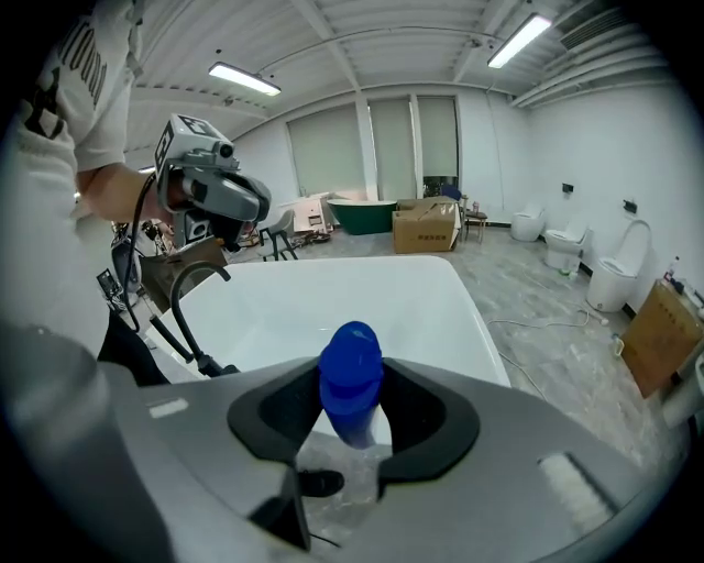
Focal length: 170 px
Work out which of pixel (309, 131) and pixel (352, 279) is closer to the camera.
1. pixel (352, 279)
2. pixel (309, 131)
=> 1. pixel (352, 279)
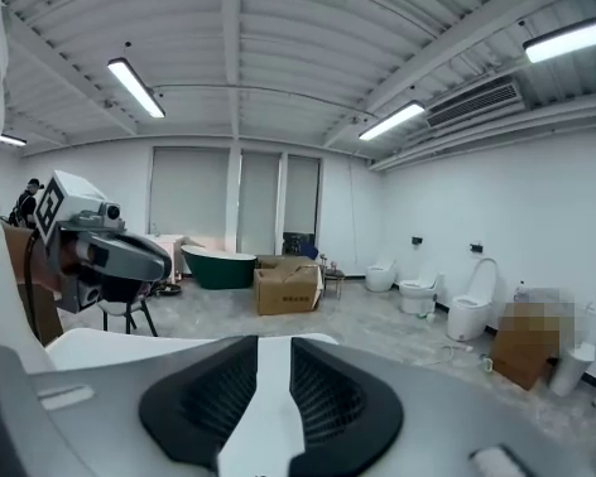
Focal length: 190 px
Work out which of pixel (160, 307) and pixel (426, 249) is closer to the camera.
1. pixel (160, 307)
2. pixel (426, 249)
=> 1. pixel (160, 307)
